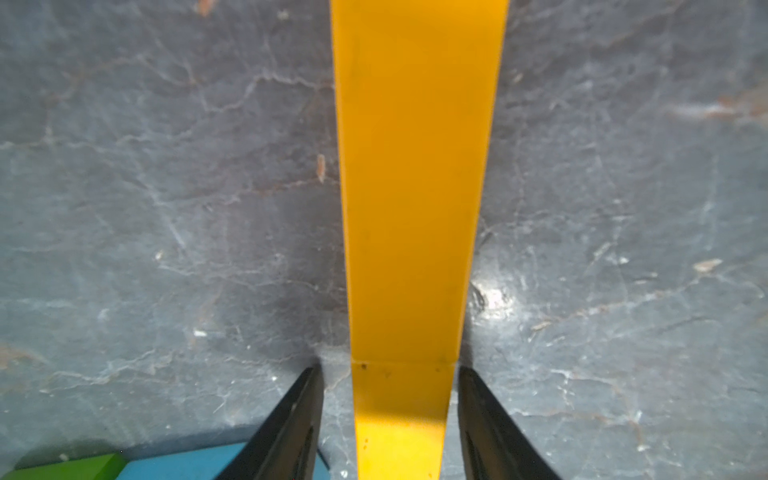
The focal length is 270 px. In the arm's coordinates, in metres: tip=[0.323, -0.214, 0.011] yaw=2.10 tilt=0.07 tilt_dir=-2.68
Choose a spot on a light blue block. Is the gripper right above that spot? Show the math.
Light blue block: at (201, 464)
Spot straight below the gripper: (387, 384)
Gap right in the image ≈ -0.075 m
Gap up in the image ≈ -0.037 m
Image right, in the arm's axes = (cos(yaw), sin(yaw)) = (cos(2.10), sin(2.10)) = (-0.505, 0.863)
Image up, in the arm's axes = (-sin(yaw), cos(yaw)) = (-0.863, -0.505)
Move = gap right × image right + gap up × image up = -0.075 × (-0.505, 0.863) + (-0.037) × (-0.863, -0.505) = (0.070, -0.046) m
Goal = tip + move = (0.323, -0.214) + (0.070, -0.046) = (0.393, -0.260) m
Length of the move = √(0.070² + (-0.046)²) = 0.084 m
Lined up (within 0.02 m)? 0.084 ≥ 0.02, so no
